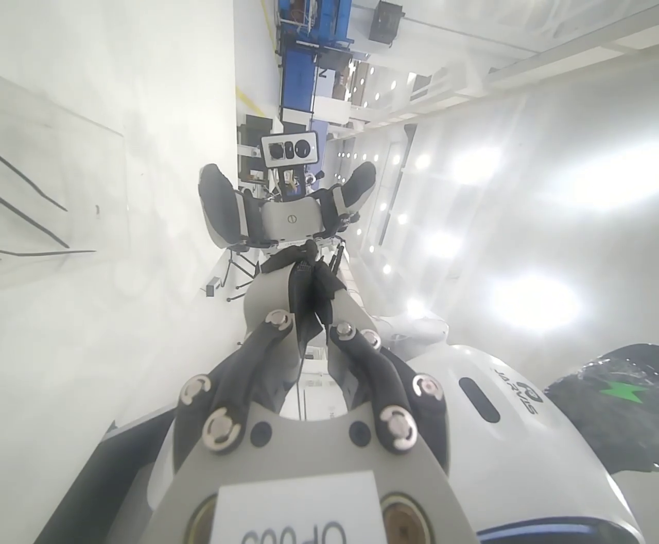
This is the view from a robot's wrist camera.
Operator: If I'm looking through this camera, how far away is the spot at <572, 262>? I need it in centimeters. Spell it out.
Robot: three hundred twenty-three centimetres
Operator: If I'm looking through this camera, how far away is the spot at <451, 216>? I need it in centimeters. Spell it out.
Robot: four hundred seventy-four centimetres
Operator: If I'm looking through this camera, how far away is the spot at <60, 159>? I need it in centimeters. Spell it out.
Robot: seventeen centimetres
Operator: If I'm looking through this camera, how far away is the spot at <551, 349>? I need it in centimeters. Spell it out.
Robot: three hundred thirty-five centimetres
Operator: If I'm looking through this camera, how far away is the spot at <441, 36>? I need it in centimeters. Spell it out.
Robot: four hundred thirty-six centimetres
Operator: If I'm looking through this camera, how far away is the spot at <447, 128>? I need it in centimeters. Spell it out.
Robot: four hundred ninety-seven centimetres
